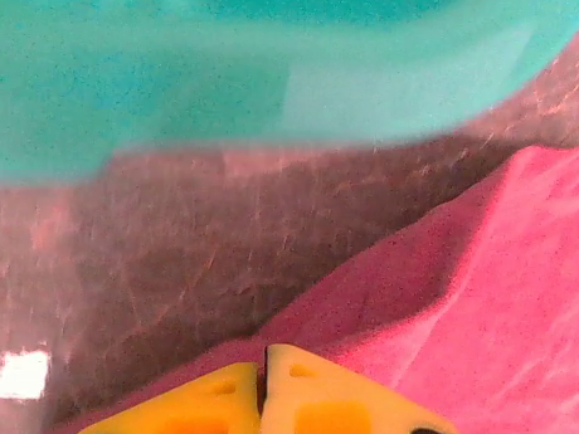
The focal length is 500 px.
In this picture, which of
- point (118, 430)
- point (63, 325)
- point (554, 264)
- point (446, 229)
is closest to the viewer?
point (118, 430)

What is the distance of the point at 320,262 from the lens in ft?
0.581

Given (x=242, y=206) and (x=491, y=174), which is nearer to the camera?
(x=242, y=206)

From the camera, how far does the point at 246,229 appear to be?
0.547 feet

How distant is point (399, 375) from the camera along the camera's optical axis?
0.188 meters

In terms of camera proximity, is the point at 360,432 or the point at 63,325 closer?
the point at 360,432

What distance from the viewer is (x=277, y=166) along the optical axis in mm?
164

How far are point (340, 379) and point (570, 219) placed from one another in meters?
0.160

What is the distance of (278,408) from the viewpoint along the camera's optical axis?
6.9cm

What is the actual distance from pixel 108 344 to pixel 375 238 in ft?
0.325

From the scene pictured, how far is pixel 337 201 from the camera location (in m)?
0.173

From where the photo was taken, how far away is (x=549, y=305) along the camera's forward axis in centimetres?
20.6

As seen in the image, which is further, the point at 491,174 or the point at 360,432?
the point at 491,174

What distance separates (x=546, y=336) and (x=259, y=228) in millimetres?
129

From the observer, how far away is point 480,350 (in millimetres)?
201

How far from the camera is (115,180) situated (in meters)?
0.151

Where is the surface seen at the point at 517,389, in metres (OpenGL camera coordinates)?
(0.093, -0.070, -0.212)

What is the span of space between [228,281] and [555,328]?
137 mm

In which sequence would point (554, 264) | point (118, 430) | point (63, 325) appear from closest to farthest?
point (118, 430) → point (63, 325) → point (554, 264)

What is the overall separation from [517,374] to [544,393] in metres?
0.018

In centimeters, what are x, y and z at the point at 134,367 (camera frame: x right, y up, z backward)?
(-5.3, -5.2, -16.8)

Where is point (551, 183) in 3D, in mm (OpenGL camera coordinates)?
(98, 13, -191)

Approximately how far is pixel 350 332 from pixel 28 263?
0.354ft
